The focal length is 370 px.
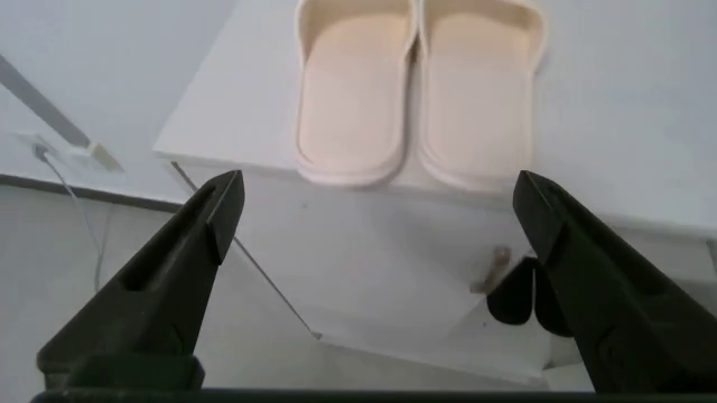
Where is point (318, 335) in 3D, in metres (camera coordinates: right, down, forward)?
(-0.082, 0.284, 0.771)

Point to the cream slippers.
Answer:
(476, 101)

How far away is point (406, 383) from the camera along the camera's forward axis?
766 millimetres

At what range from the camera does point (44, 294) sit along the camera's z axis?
3.042 ft

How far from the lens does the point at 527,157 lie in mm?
237

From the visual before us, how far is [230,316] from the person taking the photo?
86.4cm

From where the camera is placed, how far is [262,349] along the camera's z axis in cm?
82.5

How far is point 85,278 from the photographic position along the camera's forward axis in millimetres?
935

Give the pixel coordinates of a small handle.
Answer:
(494,270)

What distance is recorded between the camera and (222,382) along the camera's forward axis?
0.809m

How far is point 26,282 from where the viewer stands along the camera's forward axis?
94.7 centimetres
